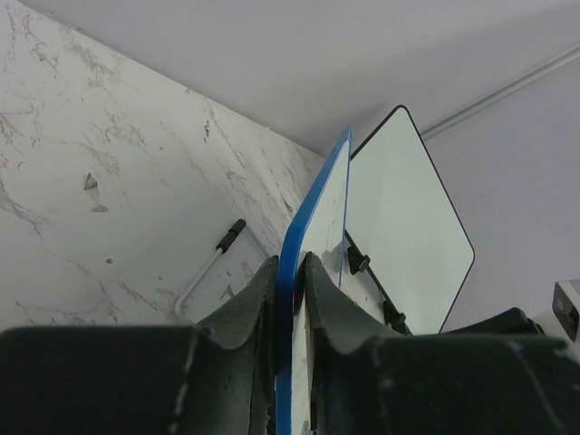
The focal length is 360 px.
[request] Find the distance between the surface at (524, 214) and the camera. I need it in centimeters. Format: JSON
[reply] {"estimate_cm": 85.6}
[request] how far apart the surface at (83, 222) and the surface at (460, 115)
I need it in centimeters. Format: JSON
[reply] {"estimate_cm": 92.7}
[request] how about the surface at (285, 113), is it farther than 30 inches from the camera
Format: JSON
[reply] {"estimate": false}
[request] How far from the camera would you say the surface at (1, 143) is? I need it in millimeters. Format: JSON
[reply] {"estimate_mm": 202}
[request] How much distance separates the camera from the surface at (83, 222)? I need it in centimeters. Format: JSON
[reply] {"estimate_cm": 22.5}
